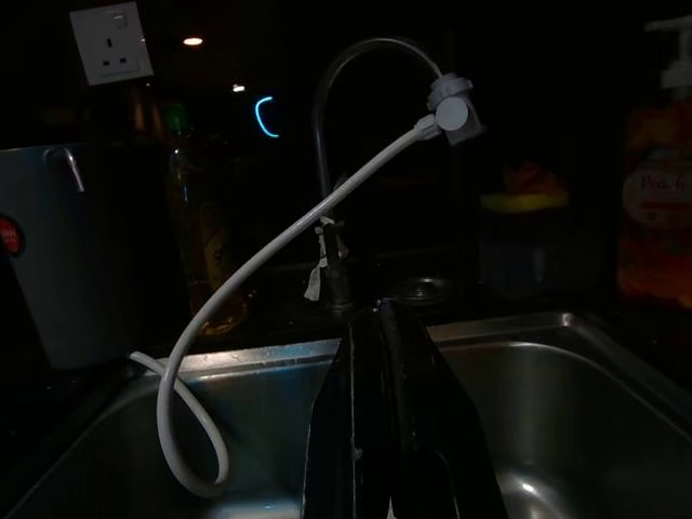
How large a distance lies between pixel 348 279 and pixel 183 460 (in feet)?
0.81

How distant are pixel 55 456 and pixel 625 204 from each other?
23.15 inches

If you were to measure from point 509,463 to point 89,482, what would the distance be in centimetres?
43.0

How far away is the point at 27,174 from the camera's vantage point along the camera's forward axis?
0.42 meters

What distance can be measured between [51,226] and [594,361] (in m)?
0.55

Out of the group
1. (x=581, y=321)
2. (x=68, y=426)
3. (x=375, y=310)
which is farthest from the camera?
(x=581, y=321)

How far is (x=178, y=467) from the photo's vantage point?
33.9 centimetres

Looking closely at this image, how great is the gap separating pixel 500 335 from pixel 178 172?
395mm

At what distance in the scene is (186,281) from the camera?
1.641 feet

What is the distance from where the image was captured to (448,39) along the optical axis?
1.691ft

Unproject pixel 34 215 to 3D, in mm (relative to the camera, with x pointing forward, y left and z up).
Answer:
(429, 305, 35)

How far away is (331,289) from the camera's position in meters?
0.51

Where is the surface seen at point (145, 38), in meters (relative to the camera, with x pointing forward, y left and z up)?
(0.516, 0.235, 0.252)

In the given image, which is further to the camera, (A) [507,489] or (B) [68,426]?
(A) [507,489]

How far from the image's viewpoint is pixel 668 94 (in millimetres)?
413

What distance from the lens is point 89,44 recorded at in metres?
0.51

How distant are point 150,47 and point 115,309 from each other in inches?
12.22

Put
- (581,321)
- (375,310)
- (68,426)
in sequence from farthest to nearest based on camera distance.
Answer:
(581,321) > (68,426) > (375,310)

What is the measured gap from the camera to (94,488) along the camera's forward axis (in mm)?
403

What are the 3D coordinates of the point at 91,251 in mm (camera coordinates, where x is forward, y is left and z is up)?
(457, 264, 0)

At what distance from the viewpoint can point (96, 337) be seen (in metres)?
0.47

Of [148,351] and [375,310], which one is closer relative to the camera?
[375,310]
